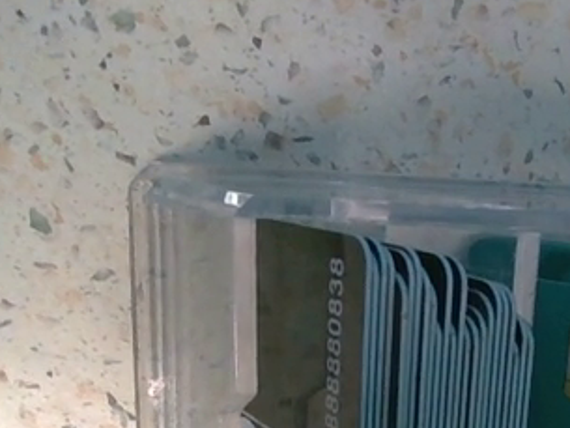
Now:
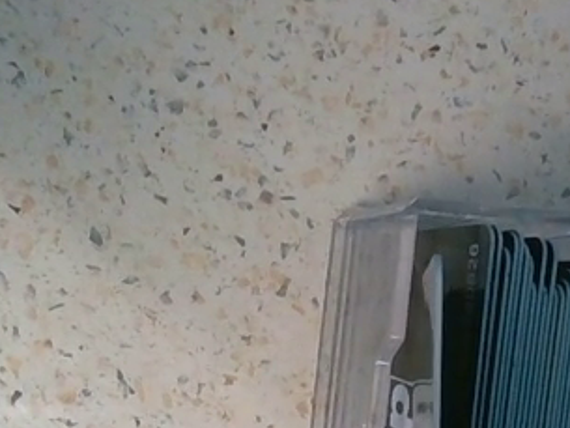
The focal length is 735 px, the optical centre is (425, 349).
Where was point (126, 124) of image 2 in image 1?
[52, 53]
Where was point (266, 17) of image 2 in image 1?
out of view
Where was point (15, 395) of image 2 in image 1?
out of view
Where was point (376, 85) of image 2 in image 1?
out of view
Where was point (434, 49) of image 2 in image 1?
out of view
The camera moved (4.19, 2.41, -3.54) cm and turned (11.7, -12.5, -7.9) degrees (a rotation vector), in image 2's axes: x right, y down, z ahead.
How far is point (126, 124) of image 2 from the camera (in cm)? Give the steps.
Same point in image 1: (52, 53)
Lens distortion: small
Corrected for the turn = (52, 53) rotated by (-11.7, 12.5, 7.9) degrees = (279, 200)
Disparity in x = 279 − 126 = 153 px
Pixels from centre = 279 − 425 = -146 px
Depth = (focal length × move right − pixels from centre × move ahead) ÷ disparity = (735 × 4.19 − (-146) × (-3.54)) ÷ 153 = (3079.65 − 516.84) ÷ 153 = 2562.81 ÷ 153 = 16.8 cm
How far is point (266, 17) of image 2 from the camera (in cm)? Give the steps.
Same point in image 1: out of view, so can't triangulate
Depth ≈ 16.5 cm
